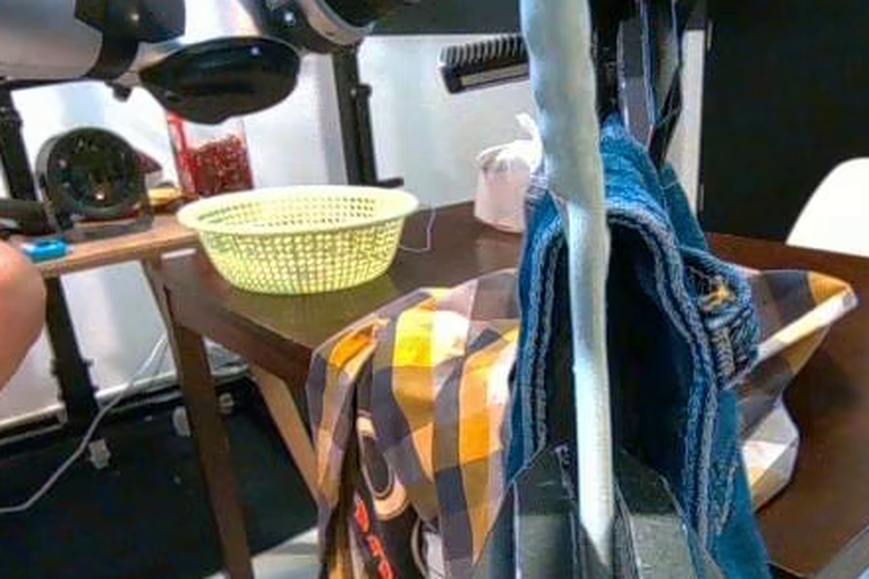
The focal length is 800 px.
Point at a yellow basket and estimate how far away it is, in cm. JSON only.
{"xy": [284, 241], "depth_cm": 87.1}
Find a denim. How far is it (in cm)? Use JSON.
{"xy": [682, 325], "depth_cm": 11.3}
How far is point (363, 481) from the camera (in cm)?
74.9
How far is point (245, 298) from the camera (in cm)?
93.3
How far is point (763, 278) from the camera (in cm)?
72.4
